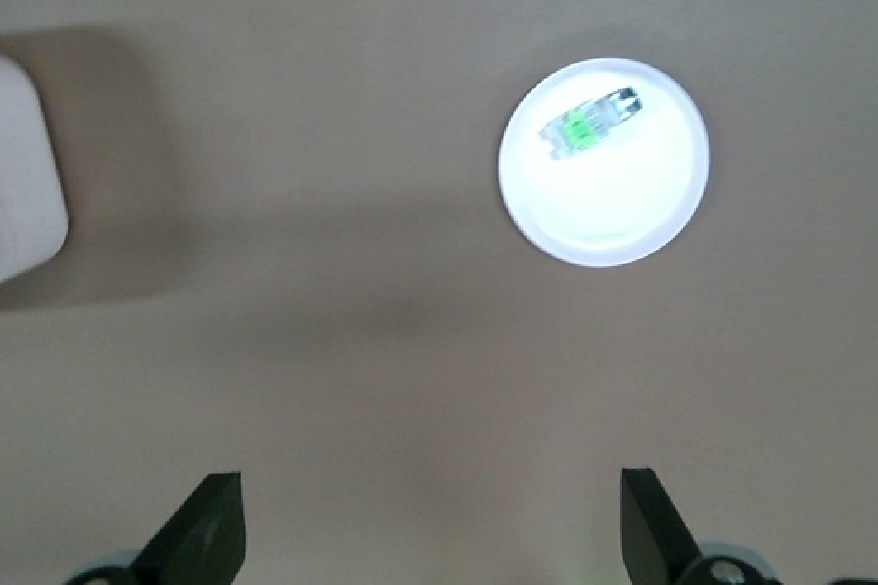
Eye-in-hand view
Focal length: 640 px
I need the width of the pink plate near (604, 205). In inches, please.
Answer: 7.4 inches
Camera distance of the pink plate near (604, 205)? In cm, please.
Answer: 59.2 centimetres
